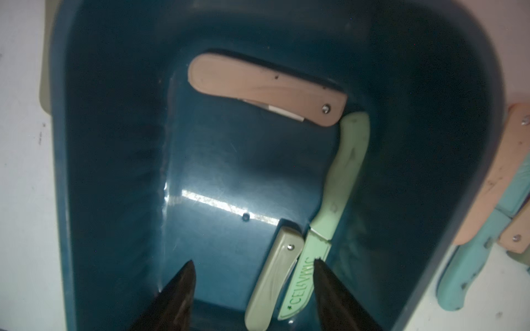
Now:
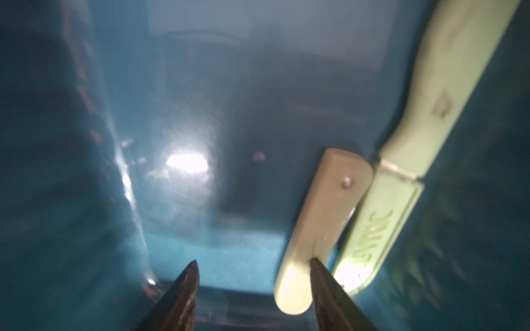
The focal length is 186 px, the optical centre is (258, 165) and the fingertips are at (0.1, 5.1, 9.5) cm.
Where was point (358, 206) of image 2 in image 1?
[298, 258]
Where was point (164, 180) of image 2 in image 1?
[187, 220]
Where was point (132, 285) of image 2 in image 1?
[147, 290]
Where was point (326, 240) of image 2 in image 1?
[279, 280]
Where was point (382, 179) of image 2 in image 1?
[311, 238]
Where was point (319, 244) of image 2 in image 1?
[275, 282]
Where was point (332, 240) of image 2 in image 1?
[282, 280]
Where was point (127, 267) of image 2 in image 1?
[147, 276]
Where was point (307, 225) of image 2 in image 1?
[269, 269]
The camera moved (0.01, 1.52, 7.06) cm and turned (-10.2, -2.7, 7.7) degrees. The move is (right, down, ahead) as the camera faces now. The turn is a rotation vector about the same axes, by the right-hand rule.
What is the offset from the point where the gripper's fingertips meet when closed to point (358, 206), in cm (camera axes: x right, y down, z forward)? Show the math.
Same point in image 1: (298, 258)
Lens distortion: small
With the camera's turn undone = (298, 258) rotated by (10.2, 2.7, -7.7) degrees = (314, 214)
Shift in x = 314 - 358 = -44 px
Pixels from centre = 314 - 258 = 56 px
Depth = (focal length * move right - pixels from centre * move ahead) / shift = (186 * 0.01 - 56 * 7.06) / (-44) = (1.86 - 395.36) / (-44) = -393.5 / (-44) = 8.9 cm
Right of the camera ~ 4.8 cm
Down from the camera ~ 1.8 cm
Offset = (right, down, depth) - fingertips = (4.8, 1.8, 8.9) - (0.1, 5.1, 9.5) = (4.7, -3.3, -0.6) cm
Is that point where the fingertips would close? no
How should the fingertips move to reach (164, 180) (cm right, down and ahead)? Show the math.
Same point in image 1: (187, 220)
Lens distortion: small
With the camera's turn undone = (187, 220) rotated by (10.2, 2.7, -7.7) degrees = (205, 193)
Shift in x = 205 - 164 = 41 px
Pixels from centre = 205 - 258 = -53 px
Depth = (focal length * move right - pixels from centre * move ahead) / shift = (186 * 0.01 - (-53) * 7.06) / 41 = (1.86 - (-374.18)) / 41 = 376.04 / 41 = 9.2 cm
Right of the camera = (x - centre x) * depth / focal length = (164 - 258) * 9.2 / 186 = -4.6 cm
Down from the camera = (y - centre y) * depth / focal length = (180 - 165) * 9.2 / 186 = 0.7 cm
Offset = (right, down, depth) - fingertips = (-4.6, 0.7, 9.2) - (0.1, 5.1, 9.5) = (-4.7, -4.4, -0.3) cm
Is that point where the fingertips would close? no
